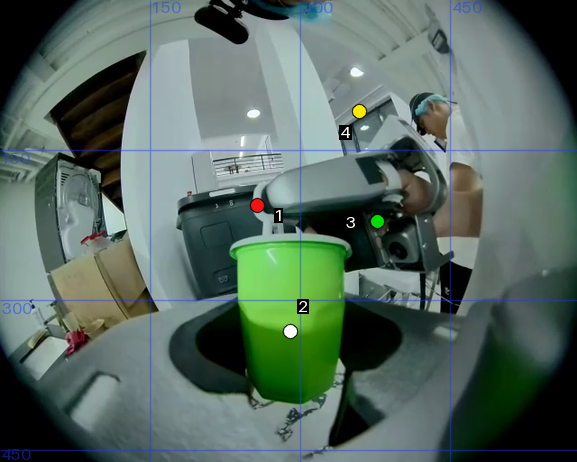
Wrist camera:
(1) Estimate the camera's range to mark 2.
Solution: Around 0.048 m.
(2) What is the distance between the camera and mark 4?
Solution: Around 2.989 m.
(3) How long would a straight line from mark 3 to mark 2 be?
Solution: Around 0.109 m.
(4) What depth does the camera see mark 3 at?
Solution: Around 0.109 m.
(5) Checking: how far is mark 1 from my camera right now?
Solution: Around 0.079 m.
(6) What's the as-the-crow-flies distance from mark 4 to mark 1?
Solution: Around 4.961 m.
